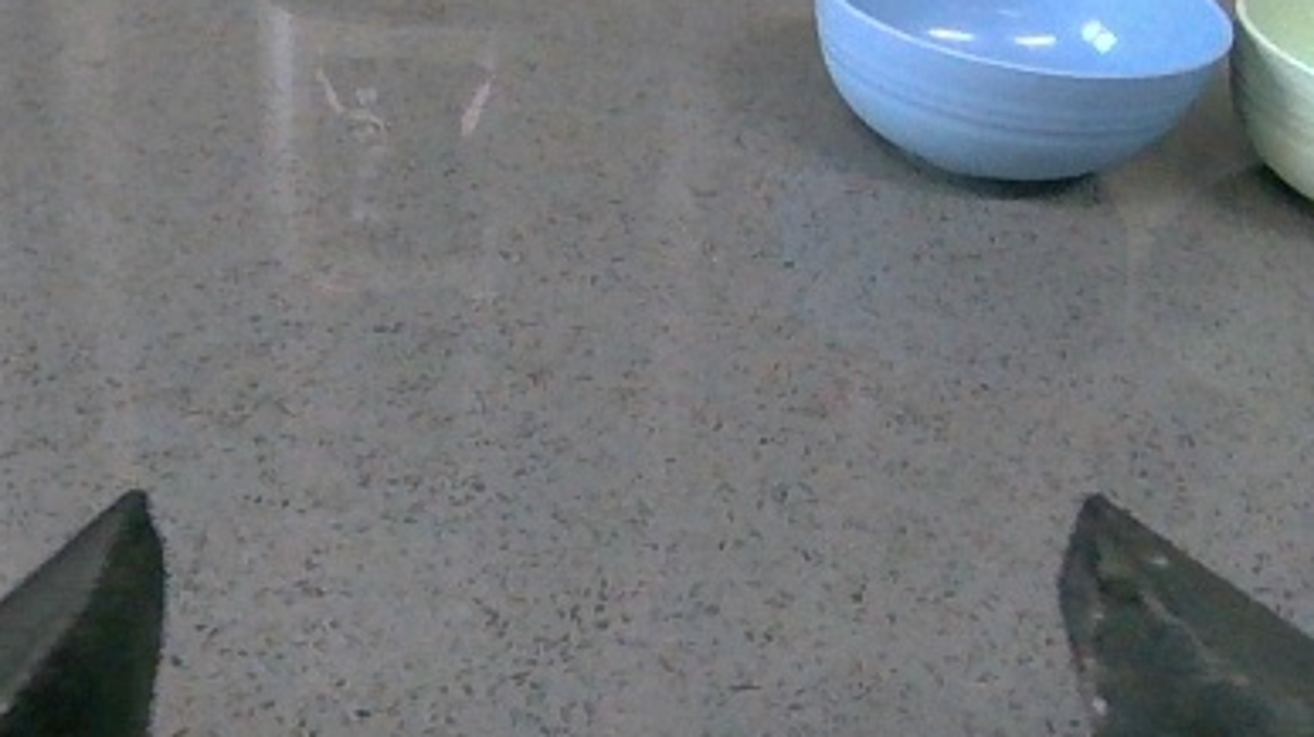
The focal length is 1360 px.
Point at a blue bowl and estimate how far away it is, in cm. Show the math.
Position in the image: (959, 86)
Edge pixels: (823, 35), (1215, 70)
Size in pixels = √((1215 - 823)² + (70 - 35)²) = 394 px
Real size ≈ 11.6 cm
Depth = focal length × real size / size in pixels = 1360 × 11.6 / 394 = 40.0 cm
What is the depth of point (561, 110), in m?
0.49
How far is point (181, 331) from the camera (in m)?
0.37
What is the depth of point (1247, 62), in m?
0.43
